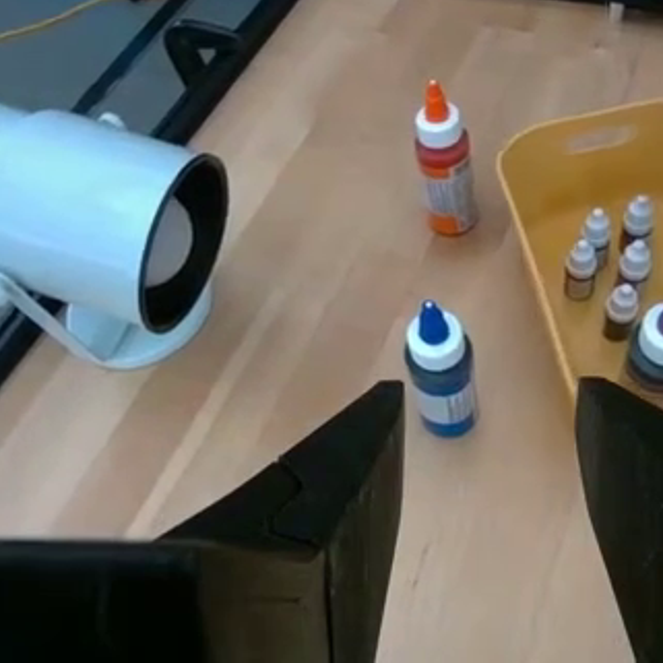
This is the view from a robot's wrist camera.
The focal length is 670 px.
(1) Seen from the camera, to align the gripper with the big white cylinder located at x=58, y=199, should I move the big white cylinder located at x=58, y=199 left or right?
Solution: right
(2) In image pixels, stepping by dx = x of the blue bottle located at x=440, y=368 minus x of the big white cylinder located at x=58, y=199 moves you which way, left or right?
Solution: right
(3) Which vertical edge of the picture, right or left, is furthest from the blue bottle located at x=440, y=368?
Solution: left
